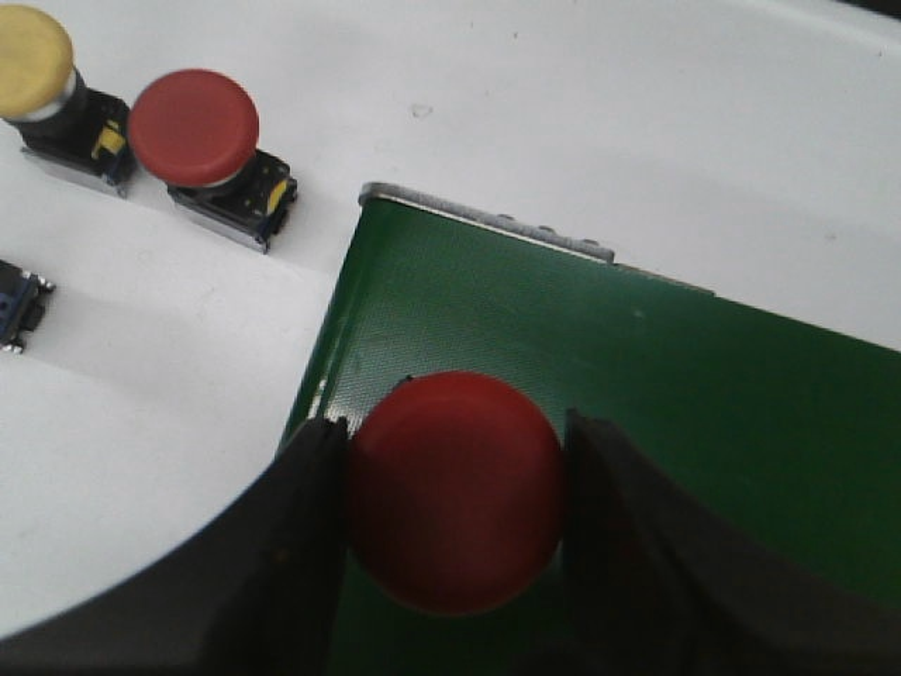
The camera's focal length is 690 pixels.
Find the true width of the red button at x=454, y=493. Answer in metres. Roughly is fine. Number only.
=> 0.04
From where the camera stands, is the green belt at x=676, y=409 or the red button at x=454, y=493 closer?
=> red button
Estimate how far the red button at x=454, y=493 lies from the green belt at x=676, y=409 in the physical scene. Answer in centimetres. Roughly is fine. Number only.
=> 11
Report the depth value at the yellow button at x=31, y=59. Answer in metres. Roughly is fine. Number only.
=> 0.21
